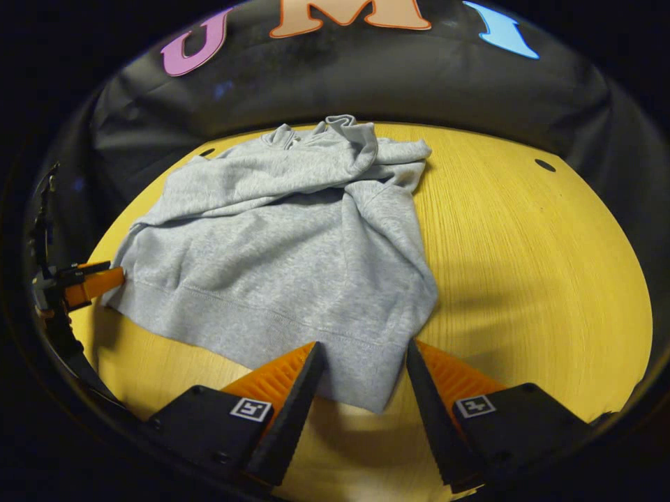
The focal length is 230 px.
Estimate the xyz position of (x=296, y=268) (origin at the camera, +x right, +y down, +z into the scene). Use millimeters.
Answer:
(-34, 17, 197)

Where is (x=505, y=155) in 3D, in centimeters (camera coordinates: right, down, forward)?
(34.0, -23.1, 32.1)

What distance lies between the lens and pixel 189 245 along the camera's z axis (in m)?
0.225

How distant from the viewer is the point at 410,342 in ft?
0.428

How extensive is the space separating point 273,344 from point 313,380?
0.058 metres

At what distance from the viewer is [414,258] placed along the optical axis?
6.32 inches

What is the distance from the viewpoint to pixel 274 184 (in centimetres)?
23.0

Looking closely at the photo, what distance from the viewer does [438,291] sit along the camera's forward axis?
15.9 centimetres

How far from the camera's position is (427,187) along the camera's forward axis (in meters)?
0.254

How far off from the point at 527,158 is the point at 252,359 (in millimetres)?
605

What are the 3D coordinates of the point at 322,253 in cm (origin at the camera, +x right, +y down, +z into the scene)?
(-1.1, 0.2, 19.9)

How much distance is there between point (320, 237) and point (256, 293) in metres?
0.084

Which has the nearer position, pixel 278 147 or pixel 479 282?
pixel 479 282

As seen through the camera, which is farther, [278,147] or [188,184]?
[278,147]

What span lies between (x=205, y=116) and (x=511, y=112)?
0.845 m

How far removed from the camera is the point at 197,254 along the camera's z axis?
0.214 m

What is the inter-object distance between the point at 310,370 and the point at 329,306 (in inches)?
2.40

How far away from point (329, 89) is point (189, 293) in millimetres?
561

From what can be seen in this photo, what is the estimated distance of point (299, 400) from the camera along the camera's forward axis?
8.0cm

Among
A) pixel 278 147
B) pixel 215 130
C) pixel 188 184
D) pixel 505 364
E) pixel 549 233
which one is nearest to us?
pixel 505 364

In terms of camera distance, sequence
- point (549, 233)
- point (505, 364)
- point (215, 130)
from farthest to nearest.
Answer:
point (215, 130) → point (549, 233) → point (505, 364)

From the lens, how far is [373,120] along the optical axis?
47.4 centimetres
